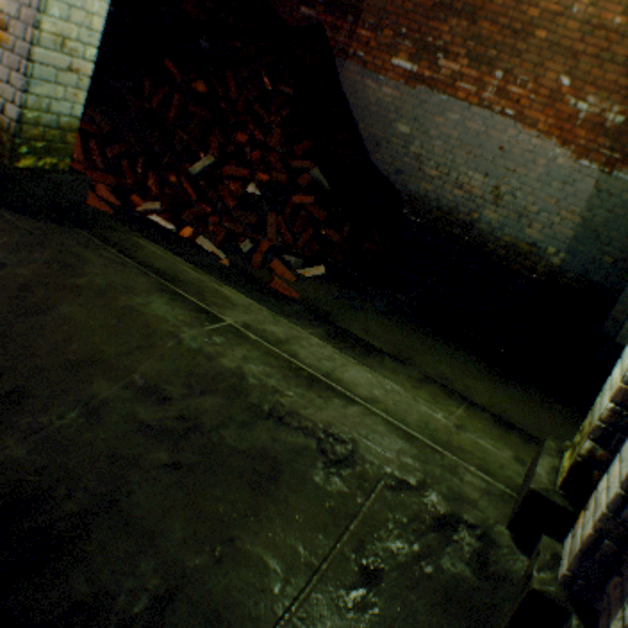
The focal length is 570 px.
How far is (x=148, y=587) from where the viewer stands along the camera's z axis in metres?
2.02

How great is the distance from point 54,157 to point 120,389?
1984 mm

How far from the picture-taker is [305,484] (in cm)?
246

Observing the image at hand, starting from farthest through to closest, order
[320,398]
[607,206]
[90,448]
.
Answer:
[607,206] → [320,398] → [90,448]

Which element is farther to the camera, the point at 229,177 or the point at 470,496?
the point at 229,177

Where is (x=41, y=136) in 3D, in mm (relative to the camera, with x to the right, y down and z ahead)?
(-1699, -1123, 3764)

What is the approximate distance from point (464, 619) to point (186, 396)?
1.51 m

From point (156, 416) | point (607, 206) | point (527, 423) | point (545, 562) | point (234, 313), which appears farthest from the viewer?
point (607, 206)

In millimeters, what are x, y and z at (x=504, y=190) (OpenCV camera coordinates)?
(2409, -1565, 6979)

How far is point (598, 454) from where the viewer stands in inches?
89.0

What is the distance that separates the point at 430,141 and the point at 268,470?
19.4ft

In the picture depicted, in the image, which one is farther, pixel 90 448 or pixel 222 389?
pixel 222 389

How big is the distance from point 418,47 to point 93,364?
6168 millimetres

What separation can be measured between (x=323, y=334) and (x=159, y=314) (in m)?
1.66

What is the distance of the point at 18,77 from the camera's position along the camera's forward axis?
3536 millimetres

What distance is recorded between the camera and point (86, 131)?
233 inches

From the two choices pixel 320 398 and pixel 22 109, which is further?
pixel 22 109

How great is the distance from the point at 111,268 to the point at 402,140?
16.9 ft

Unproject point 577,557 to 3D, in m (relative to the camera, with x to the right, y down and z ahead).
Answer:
(0.94, 0.87, 1.97)

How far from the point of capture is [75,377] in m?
2.76

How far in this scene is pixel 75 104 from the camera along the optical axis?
12.6 feet

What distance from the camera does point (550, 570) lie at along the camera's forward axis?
6.80ft

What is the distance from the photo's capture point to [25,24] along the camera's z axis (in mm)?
3433
